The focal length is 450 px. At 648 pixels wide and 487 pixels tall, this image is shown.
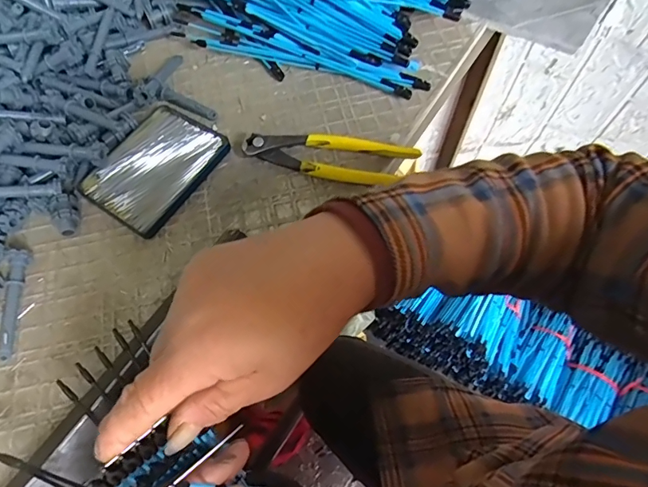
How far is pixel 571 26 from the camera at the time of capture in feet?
1.63

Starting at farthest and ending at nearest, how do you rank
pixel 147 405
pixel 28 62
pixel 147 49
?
pixel 147 49
pixel 28 62
pixel 147 405

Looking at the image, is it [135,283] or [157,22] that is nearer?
[135,283]

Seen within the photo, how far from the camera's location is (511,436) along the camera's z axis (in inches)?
19.20

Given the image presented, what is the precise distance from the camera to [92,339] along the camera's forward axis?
1.168 ft

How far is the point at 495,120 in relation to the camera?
856 mm

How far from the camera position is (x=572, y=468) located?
236mm

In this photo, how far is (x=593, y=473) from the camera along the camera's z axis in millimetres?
223

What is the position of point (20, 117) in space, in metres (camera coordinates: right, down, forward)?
(-0.300, -0.124, 0.418)

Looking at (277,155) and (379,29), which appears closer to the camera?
(277,155)

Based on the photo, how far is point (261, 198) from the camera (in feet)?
1.37

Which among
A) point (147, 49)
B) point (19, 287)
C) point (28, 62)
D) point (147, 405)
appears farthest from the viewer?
point (147, 49)

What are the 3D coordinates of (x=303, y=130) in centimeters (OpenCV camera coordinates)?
(-2.2, -11.4, 45.4)

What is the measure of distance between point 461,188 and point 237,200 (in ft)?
0.76

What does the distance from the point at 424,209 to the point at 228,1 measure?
0.40m

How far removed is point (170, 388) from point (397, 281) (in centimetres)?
11.1

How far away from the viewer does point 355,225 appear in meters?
0.22

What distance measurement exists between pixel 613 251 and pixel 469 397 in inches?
13.12

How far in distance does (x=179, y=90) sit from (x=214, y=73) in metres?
0.04

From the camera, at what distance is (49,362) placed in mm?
348

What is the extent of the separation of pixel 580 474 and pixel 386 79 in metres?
0.36

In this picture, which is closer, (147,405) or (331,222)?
(147,405)

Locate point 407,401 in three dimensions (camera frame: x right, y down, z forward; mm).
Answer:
(96, 184, 534)
